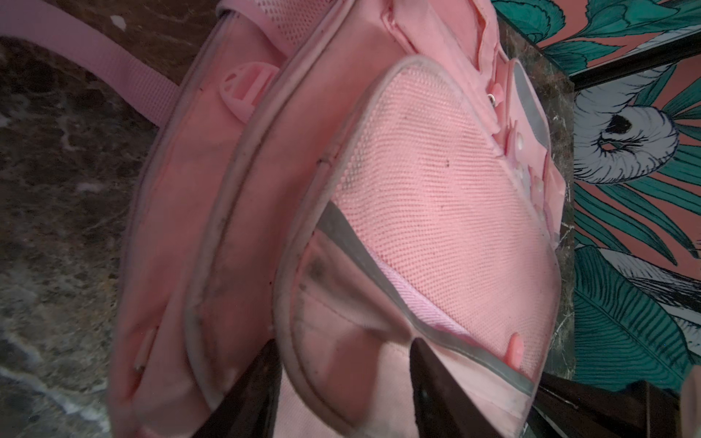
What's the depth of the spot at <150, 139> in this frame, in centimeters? approx. 13.5 cm
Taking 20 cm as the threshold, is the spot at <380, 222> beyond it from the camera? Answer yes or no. no
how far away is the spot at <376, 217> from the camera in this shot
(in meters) approx. 0.097 m
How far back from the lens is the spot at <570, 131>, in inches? approx. 20.8 in
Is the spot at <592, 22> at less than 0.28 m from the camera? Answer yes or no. no
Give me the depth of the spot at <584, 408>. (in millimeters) approx. 173 mm
